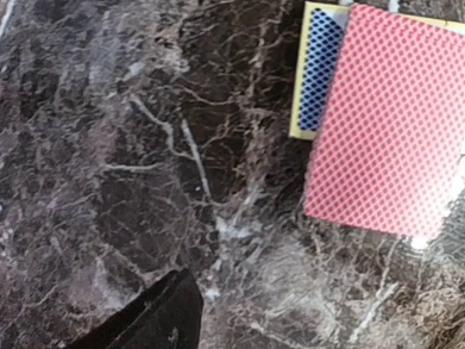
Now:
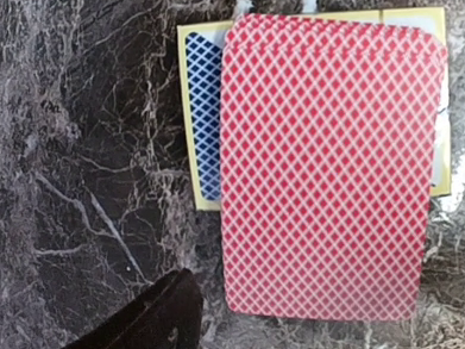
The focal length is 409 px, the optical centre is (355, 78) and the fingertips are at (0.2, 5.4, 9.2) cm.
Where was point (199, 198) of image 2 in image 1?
[294, 127]
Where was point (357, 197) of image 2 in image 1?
[412, 140]
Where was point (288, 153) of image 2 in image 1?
[379, 97]
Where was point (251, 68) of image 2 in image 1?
[366, 37]
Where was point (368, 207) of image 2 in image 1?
[420, 146]
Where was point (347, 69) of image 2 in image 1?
[426, 51]
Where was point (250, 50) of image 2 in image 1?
[367, 25]
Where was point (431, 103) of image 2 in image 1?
out of view
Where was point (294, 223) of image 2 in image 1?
[372, 147]
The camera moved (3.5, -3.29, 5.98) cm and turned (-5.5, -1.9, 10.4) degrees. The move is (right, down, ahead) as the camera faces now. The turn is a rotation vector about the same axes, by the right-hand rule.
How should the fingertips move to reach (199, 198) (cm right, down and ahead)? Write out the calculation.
Same point in image 1: (294, 127)
Lens distortion: too large to triangulate
Estimated depth: about 13.1 cm
Right of the camera: about -5.5 cm
Down from the camera: about 4.1 cm
From the fingertips = (right, down, depth) - fingertips = (-5.5, 4.1, 13.1) - (0.2, 5.4, 9.2) = (-5.7, -1.3, 3.9) cm
Would the fingertips close on that exact spot? no
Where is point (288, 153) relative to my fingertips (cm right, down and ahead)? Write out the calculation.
Same point in image 1: (379, 97)
Lens distortion: small
With the camera's turn undone = (379, 97) rotated by (5.5, 1.9, -10.4) degrees = (392, 52)
Disparity in x = 392 - 288 = 104 px
Pixels from centre = 392 - 355 = 37 px
Depth = (focal length * move right - pixels from centre * move ahead) / disparity = (409 * 3.5 - 37 * 5.98) / 104 = (1431.5 - 221.26) / 104 = 1210.24 / 104 = 11.6 cm
Right of the camera = (x - centre x) * depth / focal length = (288 - 355) * 11.6 / 409 = -1.9 cm
Down from the camera = (y - centre y) * depth / focal length = (153 - 78) * 11.6 / 409 = 2.1 cm
From the fingertips = (right, down, depth) - fingertips = (-1.9, 2.1, 11.6) - (0.2, 5.4, 9.2) = (-2.1, -3.3, 2.4) cm
Would the fingertips close on that exact spot? no
